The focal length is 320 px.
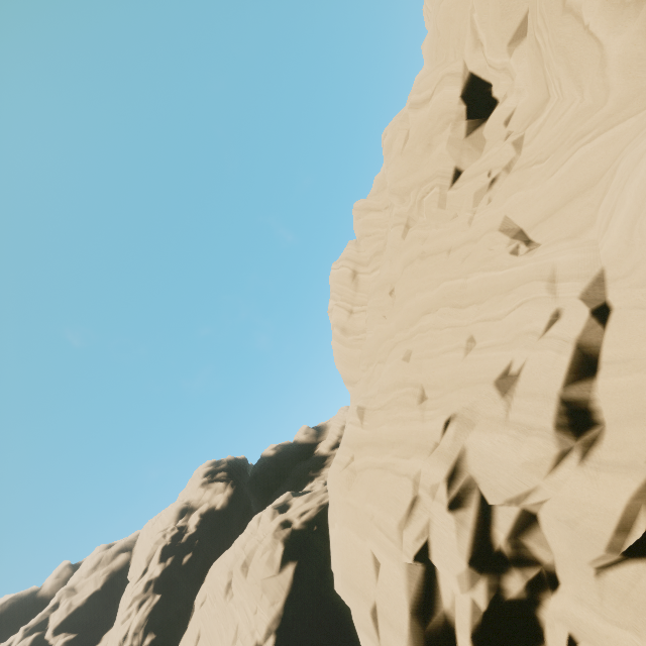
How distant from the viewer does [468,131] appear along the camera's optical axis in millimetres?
15438

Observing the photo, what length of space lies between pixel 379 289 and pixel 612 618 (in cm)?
1594

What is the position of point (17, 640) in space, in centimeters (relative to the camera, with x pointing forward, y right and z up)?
(6116, -5781, -6011)

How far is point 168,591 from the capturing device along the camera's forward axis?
5462 centimetres

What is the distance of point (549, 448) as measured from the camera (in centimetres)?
794

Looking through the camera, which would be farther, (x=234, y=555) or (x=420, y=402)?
(x=234, y=555)

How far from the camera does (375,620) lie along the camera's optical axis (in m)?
10.2

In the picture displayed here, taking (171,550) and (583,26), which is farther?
(171,550)

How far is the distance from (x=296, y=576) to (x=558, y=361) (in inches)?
1909

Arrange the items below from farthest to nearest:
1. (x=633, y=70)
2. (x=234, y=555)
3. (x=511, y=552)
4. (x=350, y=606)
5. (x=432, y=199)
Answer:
(x=234, y=555), (x=432, y=199), (x=350, y=606), (x=633, y=70), (x=511, y=552)

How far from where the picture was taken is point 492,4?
12508 mm

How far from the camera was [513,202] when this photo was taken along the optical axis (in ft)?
43.4

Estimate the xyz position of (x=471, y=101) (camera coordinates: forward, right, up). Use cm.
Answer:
(1542, 711, 1058)

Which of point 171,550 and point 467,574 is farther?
point 171,550

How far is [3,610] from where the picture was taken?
7131 centimetres

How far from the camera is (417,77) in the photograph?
63.4 feet

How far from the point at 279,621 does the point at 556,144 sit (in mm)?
53025

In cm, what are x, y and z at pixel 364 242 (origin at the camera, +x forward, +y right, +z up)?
(2516, 326, 625)

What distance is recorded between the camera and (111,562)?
69.6 meters

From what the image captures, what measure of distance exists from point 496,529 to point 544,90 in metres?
15.9

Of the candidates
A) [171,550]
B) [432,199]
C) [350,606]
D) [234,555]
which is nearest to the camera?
[350,606]

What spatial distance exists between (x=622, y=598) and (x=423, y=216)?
16.0 m

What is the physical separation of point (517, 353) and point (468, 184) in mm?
9214
